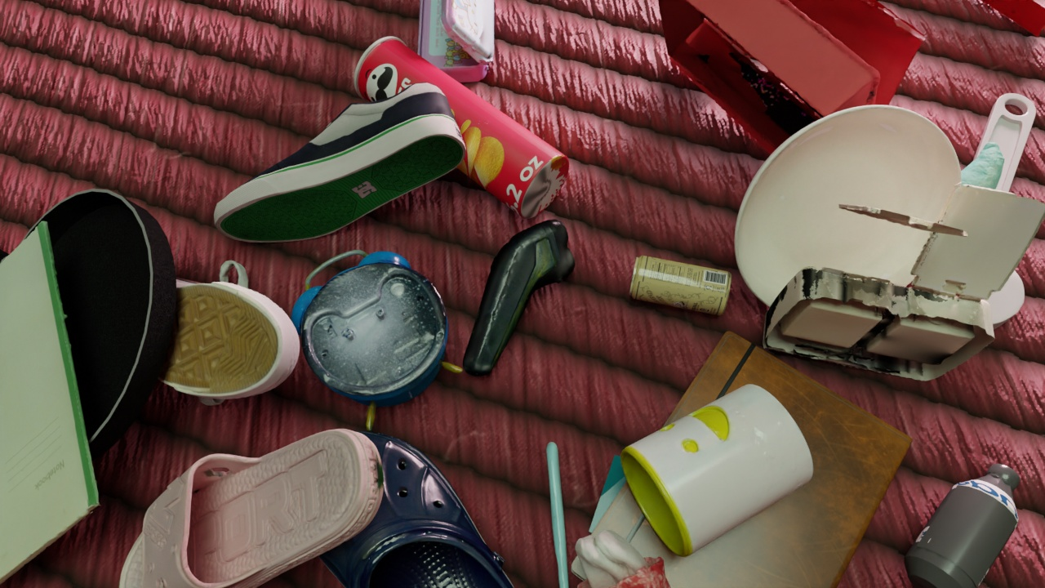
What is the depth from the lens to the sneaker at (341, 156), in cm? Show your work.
Edge pixels: (219, 230), (450, 108)
Actual size across the line of sight ≈ 23.4 cm
Size in pixels = sqrt((450 - 219)^2 + (230 - 108)^2) = 261 px
Focal length ≈ 750 px
Depth = focal length * actual size / size in pixels = 750 * 23.4 / 261 = 67.2 cm
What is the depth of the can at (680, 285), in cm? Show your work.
Edge pixels: (632, 275), (729, 294)
Actual size across the line of sight ≈ 8.4 cm
Size in pixels = sqrt((729 - 632)^2 + (294 - 275)^2) = 99 px
Depth = focal length * actual size / size in pixels = 750 * 8.4 / 99 = 63.6 cm
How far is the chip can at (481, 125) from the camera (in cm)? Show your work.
Edge pixels: (361, 57), (556, 195)
Actual size across the line of sight ≈ 22.6 cm
Size in pixels = sqrt((556 - 361)^2 + (195 - 57)^2) = 239 px
Depth = focal length * actual size / size in pixels = 750 * 22.6 / 239 = 70.9 cm
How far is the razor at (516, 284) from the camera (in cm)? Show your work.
Edge pixels: (567, 232), (463, 362)
Actual size across the line of sight ≈ 14.2 cm
Size in pixels = sqrt((567 - 463)^2 + (362 - 232)^2) = 166 px
Depth = focal length * actual size / size in pixels = 750 * 14.2 / 166 = 64.2 cm
